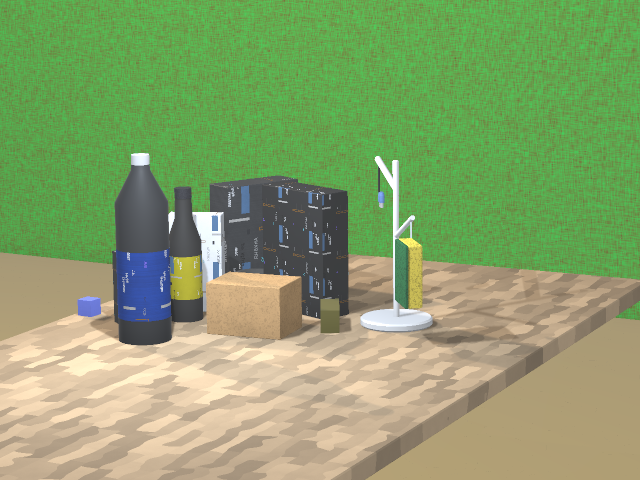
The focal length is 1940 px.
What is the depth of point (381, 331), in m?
3.272
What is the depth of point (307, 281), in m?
3.380
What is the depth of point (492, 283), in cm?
364.0
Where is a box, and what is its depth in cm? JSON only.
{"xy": [308, 240], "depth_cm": 336.3}
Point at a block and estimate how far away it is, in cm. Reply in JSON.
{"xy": [330, 315], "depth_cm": 326.0}
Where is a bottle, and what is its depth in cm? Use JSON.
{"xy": [143, 258], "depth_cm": 317.0}
